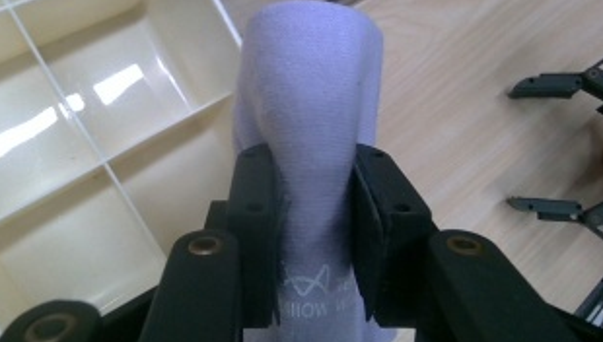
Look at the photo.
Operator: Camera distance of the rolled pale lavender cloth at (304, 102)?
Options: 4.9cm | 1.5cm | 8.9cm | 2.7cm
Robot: 8.9cm
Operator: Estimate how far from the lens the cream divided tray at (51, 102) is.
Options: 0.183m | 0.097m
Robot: 0.183m
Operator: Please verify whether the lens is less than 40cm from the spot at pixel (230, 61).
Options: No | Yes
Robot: Yes
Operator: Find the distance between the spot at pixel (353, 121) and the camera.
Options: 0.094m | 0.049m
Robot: 0.094m
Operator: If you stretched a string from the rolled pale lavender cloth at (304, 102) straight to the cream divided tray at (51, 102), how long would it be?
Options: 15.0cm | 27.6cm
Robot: 15.0cm
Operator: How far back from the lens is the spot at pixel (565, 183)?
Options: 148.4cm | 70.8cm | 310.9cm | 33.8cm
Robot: 33.8cm
